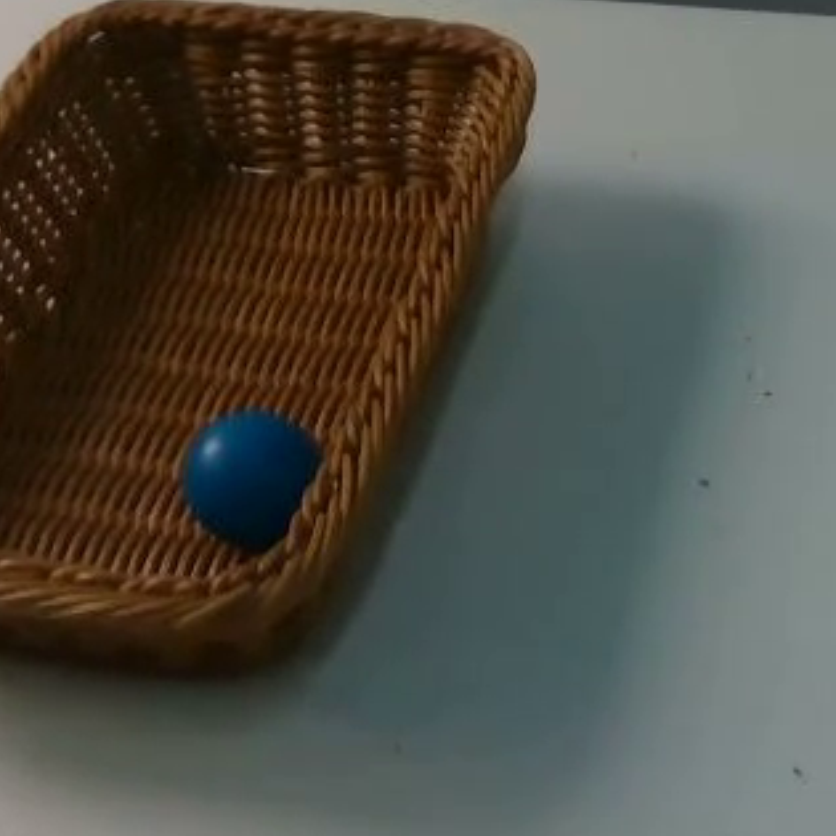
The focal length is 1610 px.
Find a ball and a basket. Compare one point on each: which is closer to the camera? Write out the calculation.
Ball: pixel (250, 476), depth ~ 48.7 cm
Basket: pixel (147, 317), depth ~ 59.5 cm
Compare the depths: 48.7 < 59.5
Answer: ball
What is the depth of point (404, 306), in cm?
50.8
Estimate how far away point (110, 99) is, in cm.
61.4
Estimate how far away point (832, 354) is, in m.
0.570
